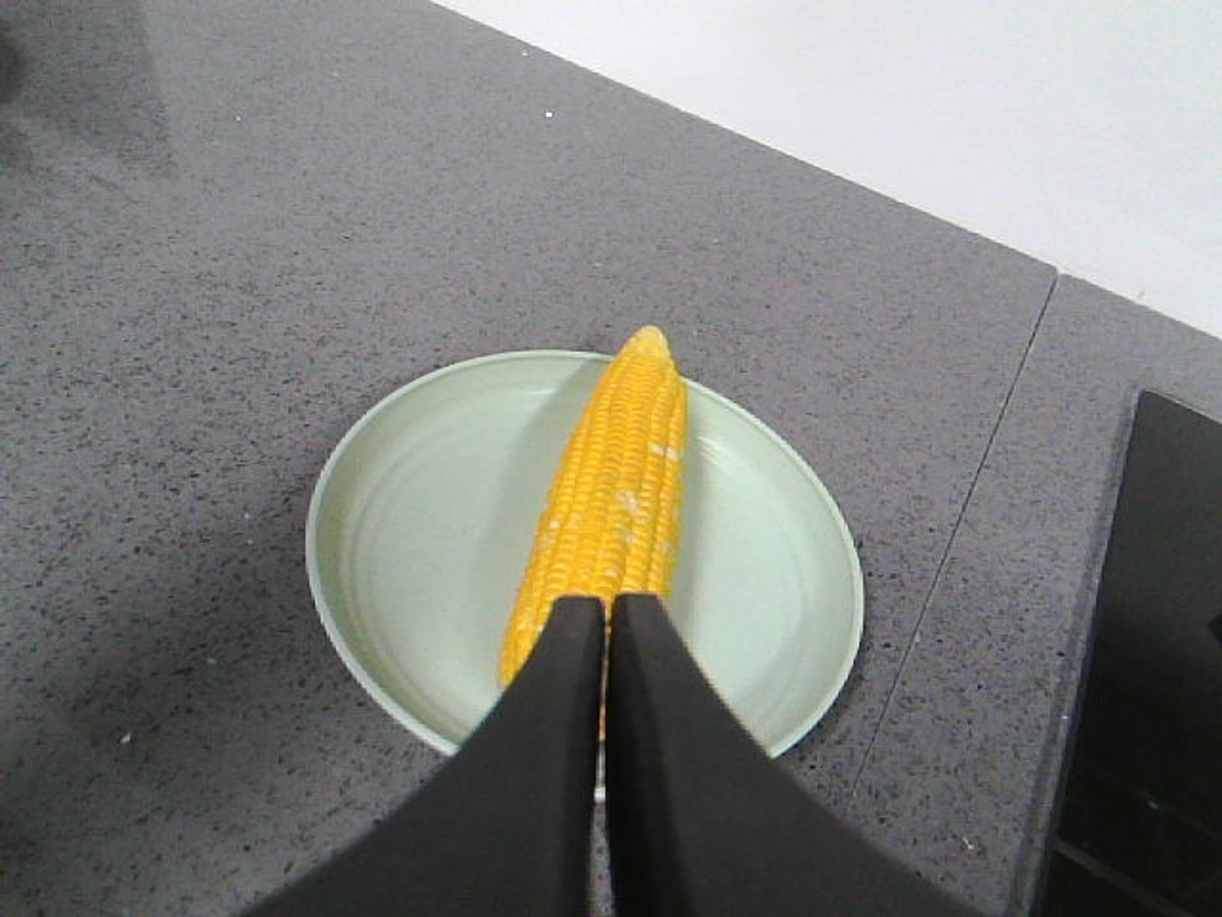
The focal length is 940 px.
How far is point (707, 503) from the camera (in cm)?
38.2
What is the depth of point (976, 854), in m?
0.30
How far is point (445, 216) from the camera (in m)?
0.51
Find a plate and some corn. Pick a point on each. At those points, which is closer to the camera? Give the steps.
Plate: at (426, 505), depth ~ 35.4 cm
Corn: at (608, 524), depth ~ 30.4 cm
Comparison: 30.4 < 35.4
Closer: corn
